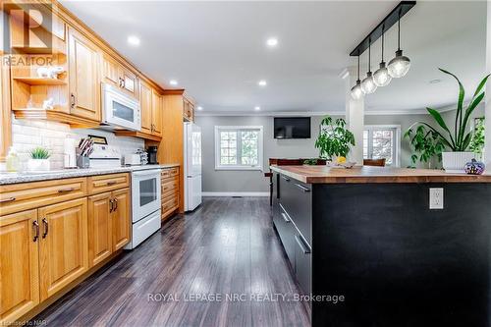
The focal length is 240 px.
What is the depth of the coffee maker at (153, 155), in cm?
436.7
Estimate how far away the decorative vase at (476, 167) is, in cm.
134.8
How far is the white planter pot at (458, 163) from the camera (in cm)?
142.0
